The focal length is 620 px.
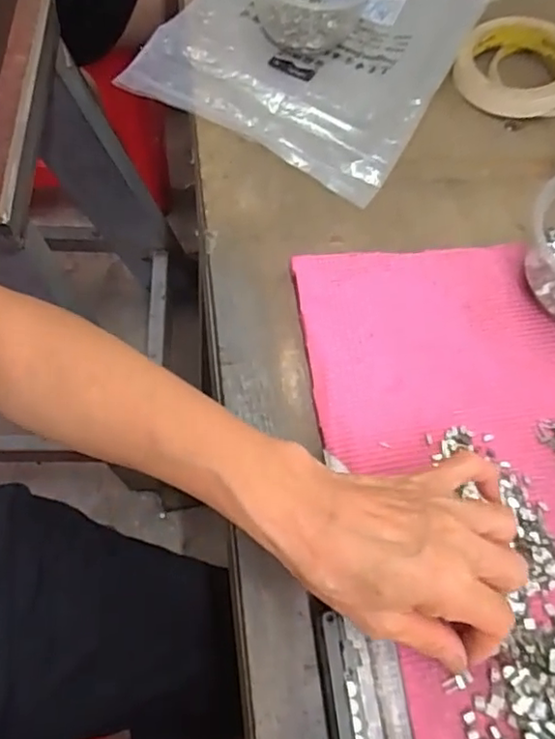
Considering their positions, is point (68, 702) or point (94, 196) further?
point (94, 196)

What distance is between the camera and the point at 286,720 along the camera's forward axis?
0.34 meters

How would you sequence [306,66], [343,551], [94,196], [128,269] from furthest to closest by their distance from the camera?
[128,269] > [94,196] > [306,66] > [343,551]

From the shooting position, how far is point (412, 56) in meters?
0.52

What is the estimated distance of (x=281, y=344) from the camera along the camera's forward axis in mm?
420

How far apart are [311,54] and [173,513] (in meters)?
0.77

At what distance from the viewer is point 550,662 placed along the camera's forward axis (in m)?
0.34

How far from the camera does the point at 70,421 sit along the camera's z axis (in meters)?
0.33

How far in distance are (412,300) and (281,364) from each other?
0.334 ft

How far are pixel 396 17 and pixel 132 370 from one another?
43.6 centimetres

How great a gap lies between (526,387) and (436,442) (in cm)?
7.6

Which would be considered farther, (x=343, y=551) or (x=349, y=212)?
(x=349, y=212)

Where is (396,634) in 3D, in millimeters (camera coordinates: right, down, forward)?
(55, 126, 314)

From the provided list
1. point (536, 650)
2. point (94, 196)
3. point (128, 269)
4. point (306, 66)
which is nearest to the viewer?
point (536, 650)

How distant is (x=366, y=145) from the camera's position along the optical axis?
490 millimetres

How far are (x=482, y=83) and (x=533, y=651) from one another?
16.66 inches

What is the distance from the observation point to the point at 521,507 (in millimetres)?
378

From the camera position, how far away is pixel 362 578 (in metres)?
0.29

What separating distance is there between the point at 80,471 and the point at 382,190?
77.5cm

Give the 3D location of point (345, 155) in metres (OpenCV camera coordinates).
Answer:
(0.052, -0.173, 0.486)

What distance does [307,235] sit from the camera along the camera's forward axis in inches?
17.98

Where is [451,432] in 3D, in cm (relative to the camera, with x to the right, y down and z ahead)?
(10.5, 3.7, 39.5)
